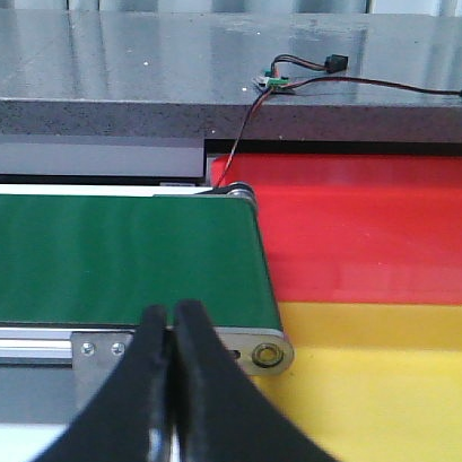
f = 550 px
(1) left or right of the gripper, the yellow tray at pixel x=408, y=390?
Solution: right
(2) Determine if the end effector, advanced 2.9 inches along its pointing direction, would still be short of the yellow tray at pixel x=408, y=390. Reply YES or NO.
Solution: YES
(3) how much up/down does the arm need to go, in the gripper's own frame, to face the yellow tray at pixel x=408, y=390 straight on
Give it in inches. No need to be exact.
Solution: down by 6 inches
